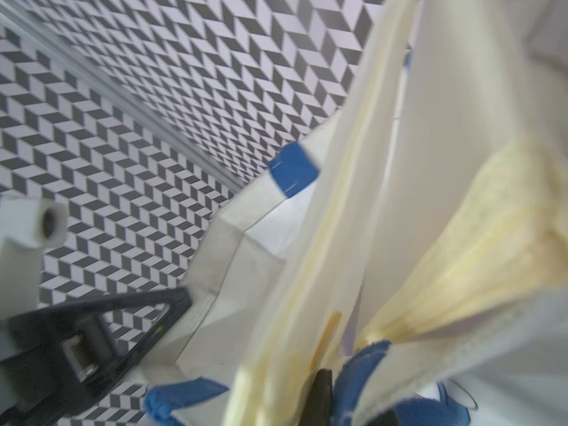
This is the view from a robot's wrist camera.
how much behind the spot at (348, 409) is the spot at (148, 284)
by 624mm
Find the depth of the spot at (251, 172).
The depth is 708mm.
Is the separation between the spot at (100, 81) and the camera under 1000mm?
yes
What's the range from the camera to the spot at (171, 223)?
Its depth is about 715mm.
how far away is the spot at (283, 425) from the spot at (264, 391)
Estimated: 10mm.
If I'm looking through this camera, how far away is the spot at (283, 425)?
Roughly 71mm.
